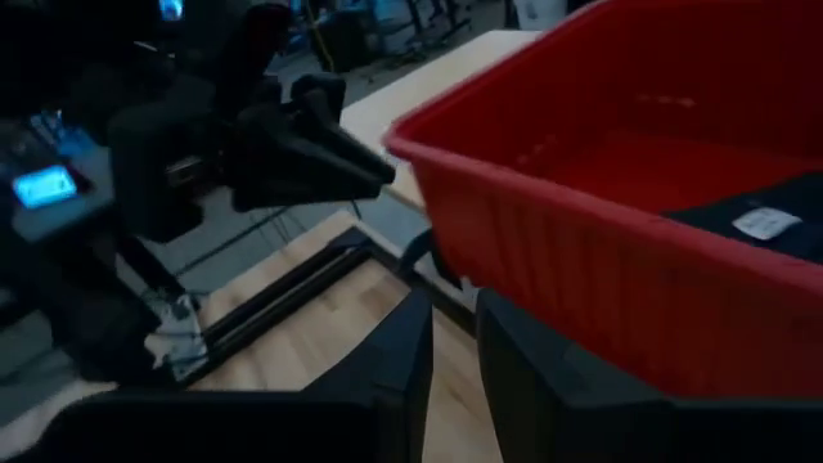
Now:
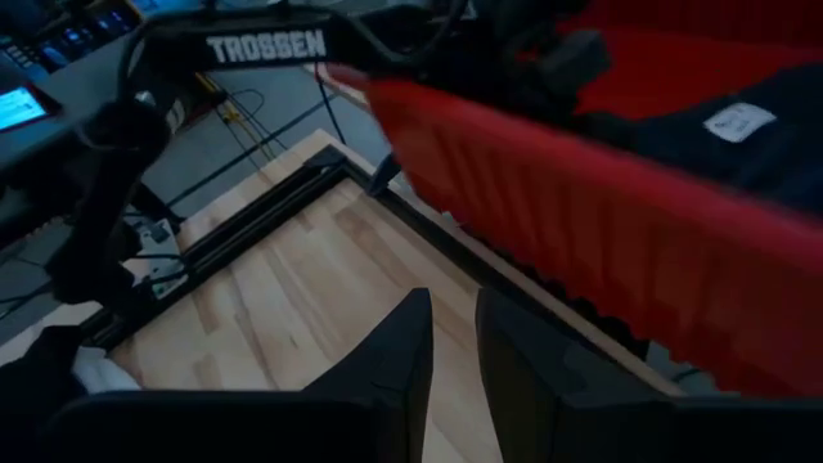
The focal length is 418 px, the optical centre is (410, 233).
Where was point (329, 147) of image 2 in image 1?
[353, 227]
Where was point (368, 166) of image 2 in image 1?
[393, 247]
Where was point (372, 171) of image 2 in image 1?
[398, 252]
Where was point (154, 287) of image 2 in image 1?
[175, 368]
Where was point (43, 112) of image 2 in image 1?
[74, 192]
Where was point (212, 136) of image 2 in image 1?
[221, 212]
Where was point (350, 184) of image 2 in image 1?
[375, 265]
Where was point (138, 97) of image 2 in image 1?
moved
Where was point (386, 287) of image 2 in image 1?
hidden
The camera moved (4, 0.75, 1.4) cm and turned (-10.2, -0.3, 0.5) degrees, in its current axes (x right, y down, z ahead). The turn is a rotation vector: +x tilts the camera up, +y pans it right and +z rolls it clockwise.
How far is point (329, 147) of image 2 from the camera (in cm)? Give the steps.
Same point in image 1: (353, 227)
Lens distortion: small
Without the rotation = (353, 227) rotated by (10.2, 0.3, -0.5) degrees = (354, 152)
Parallax in x = 354 - 329 = 25 px
Pixels from centre = 354 - 410 = -56 px
Depth = (focal length * move right - pixels from centre * move ahead) / parallax = (418 * 4 - (-56) * 1.4) / 25 = (1672 - (-78.4)) / 25 = 1750.4 / 25 = 70.0 cm
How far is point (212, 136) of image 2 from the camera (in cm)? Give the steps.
Same point in image 1: (221, 212)
Lens distortion: small
Without the rotation = (221, 212) rotated by (10.2, 0.3, -0.5) degrees = (218, 138)
Parallax in x = 218 - 212 = 6 px, too small to triangulate
Estimated depth ≈ 288.2 cm
